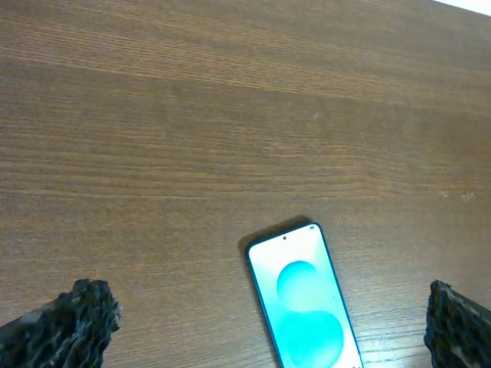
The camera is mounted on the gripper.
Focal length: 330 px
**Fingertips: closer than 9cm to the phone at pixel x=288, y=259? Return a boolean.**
false

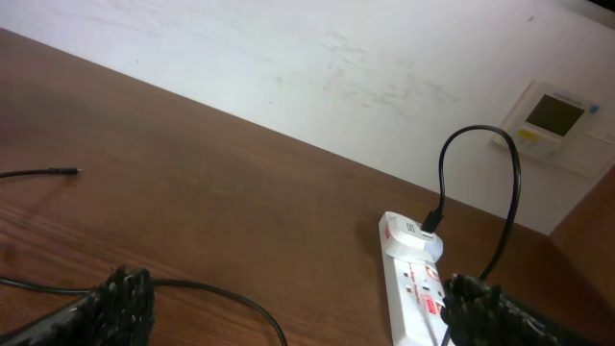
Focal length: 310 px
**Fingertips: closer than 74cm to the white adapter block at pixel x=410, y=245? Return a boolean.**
true

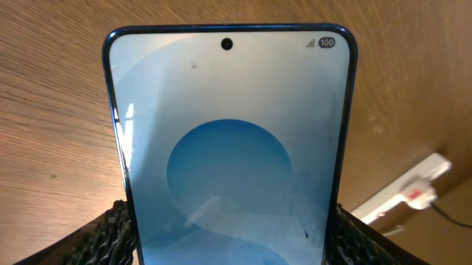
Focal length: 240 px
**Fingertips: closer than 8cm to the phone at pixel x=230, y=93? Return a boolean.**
true

